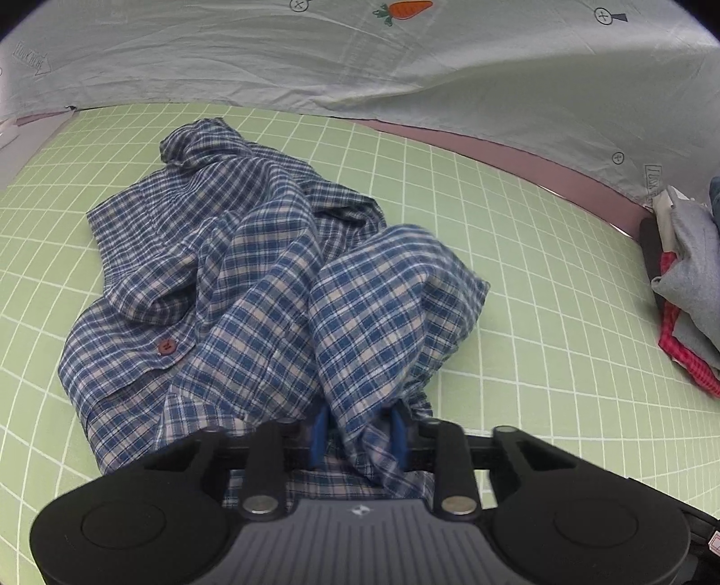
The camera is separated from the spot at pixel column 537, row 290 by 33.4 centimeters.
The distance between the lens and the spot at pixel column 247, row 223 is 17.4 centimeters.
Looking at the spot at pixel column 602, row 418 and the spot at pixel column 83, row 281, the one further back is the spot at pixel column 602, row 418.
From the viewpoint, the spot at pixel column 494, row 359 is farther than the spot at pixel column 202, row 203 by approximately 4.0 centimeters.
The estimated depth of the spot at pixel column 204, row 77 from the camera is 37.4 centimeters.
Going straight from the spot at pixel column 537, row 290 to the spot at pixel column 204, row 77 covers 56.3 centimeters.
